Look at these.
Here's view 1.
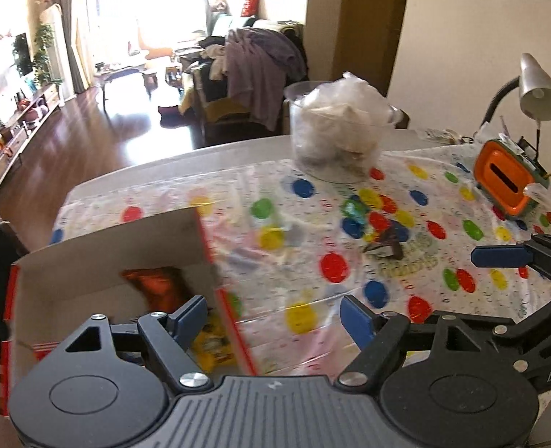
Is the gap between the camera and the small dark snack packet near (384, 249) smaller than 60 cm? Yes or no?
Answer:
Yes.
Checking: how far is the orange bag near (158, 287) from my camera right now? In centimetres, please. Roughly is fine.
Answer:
27 cm.
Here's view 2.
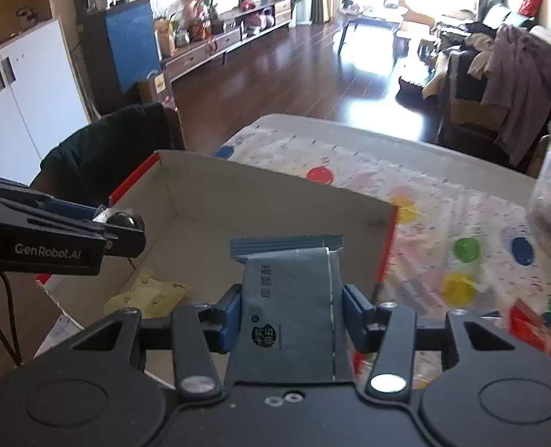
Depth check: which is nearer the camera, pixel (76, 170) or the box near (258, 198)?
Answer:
The box near (258, 198).
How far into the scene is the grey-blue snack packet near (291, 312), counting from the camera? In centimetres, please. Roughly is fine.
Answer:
13 cm.
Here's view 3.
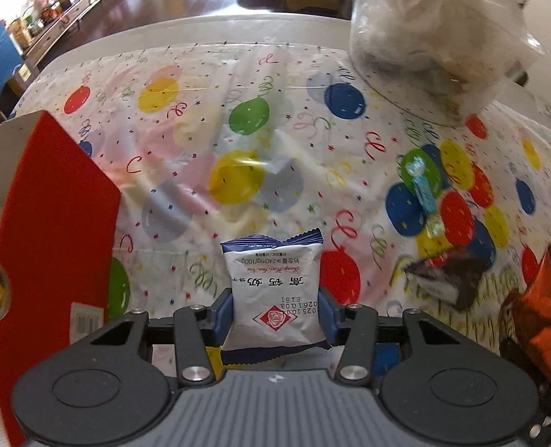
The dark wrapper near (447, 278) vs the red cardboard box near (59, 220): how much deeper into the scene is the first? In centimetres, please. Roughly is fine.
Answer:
4 cm.
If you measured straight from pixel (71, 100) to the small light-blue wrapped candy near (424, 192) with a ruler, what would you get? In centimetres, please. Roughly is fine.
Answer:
40 cm.
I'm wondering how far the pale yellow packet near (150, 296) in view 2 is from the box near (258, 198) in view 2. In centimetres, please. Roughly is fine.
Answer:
15 cm.
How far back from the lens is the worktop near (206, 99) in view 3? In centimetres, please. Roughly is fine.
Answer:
24 cm.
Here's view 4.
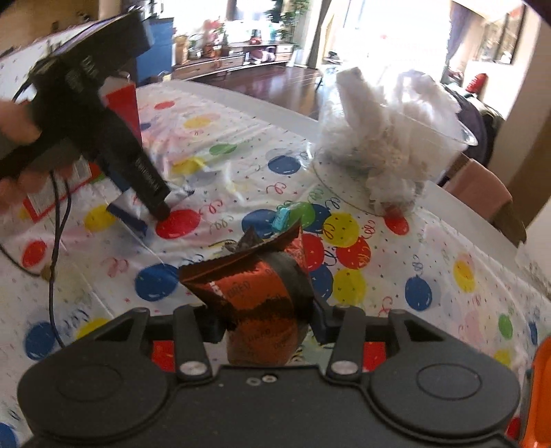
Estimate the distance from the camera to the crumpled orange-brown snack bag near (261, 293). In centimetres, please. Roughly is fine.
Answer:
10 cm.
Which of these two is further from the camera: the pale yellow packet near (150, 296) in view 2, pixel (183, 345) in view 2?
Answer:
The pale yellow packet near (150, 296) in view 2.
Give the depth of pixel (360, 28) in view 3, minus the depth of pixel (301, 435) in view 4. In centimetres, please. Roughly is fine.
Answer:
19 cm.
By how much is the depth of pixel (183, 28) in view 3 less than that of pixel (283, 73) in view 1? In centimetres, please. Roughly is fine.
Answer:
139 cm.
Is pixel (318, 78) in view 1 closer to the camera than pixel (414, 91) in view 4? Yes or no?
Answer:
No.
